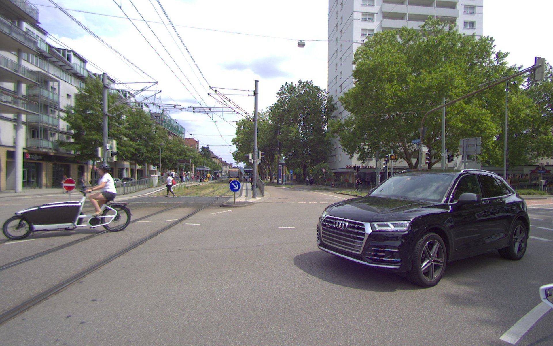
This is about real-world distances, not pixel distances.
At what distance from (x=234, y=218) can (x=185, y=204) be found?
16.9ft

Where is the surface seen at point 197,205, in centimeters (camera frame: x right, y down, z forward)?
(-379, 138, 1329)

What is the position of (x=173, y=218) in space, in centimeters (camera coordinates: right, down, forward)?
(-345, 135, 927)

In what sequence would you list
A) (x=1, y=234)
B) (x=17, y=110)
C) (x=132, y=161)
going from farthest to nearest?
(x=132, y=161) → (x=17, y=110) → (x=1, y=234)

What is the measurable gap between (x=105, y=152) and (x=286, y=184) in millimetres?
32860

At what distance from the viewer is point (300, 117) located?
69.8 meters

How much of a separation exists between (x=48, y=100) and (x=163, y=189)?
21299 millimetres

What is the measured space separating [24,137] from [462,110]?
47.0m

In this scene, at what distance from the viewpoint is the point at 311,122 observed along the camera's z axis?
186ft

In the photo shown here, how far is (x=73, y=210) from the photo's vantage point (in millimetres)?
6822

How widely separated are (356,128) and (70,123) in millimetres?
34934

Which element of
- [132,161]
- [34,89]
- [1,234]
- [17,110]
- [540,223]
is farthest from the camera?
[132,161]

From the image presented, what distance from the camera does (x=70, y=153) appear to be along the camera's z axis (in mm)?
34714

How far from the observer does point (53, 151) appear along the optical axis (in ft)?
117

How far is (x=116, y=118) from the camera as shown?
37.3m

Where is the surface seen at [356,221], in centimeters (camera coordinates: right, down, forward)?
(119, 68, 434)

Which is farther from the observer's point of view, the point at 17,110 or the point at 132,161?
the point at 132,161

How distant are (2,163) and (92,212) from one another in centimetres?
3106

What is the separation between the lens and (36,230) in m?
6.72

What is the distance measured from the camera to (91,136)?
3319 cm

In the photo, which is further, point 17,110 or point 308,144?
point 308,144

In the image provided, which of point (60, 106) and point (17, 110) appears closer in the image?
point (17, 110)

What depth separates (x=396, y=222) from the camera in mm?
3981
